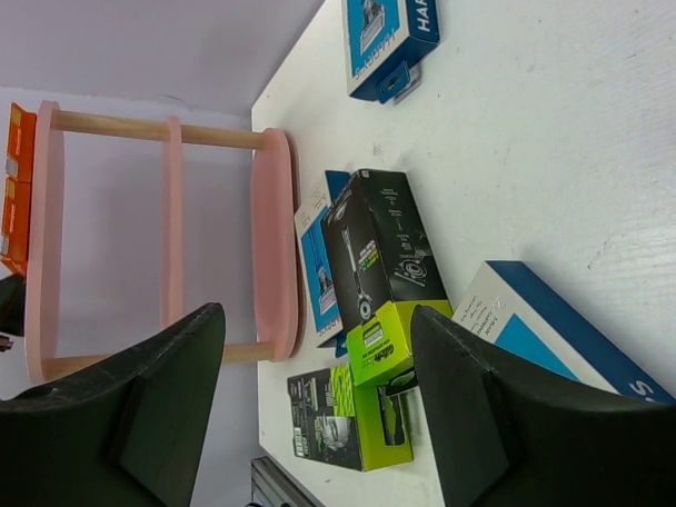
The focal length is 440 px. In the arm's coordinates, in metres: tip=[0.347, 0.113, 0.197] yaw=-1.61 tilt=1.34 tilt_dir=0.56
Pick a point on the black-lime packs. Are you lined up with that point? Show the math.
Black-lime packs: at (393, 262)
Where the gripper would land, going straight down: (657, 297)
Offset right in the picture ~ -0.176 m
Offset up in the picture ~ 0.023 m
Picture right, in the arm's axes = (cos(yaw), sin(yaw)) = (cos(-1.61), sin(-1.61)) = (-0.039, -0.999)
Picture up, in the arm's axes = (-sin(yaw), cos(yaw)) = (0.999, -0.039)
Move = offset right * picture right + offset up * picture up = -0.176 * (-0.039, -0.999) + 0.023 * (0.999, -0.039) = (0.030, 0.175) m
Target = tip + move = (0.347, 0.113) + (0.030, 0.175) = (0.377, 0.288) m
Length of the move = sqrt(0.030**2 + 0.175**2) = 0.178 m
Lined up (within 0.02 m)? 0.178 >= 0.02, so no
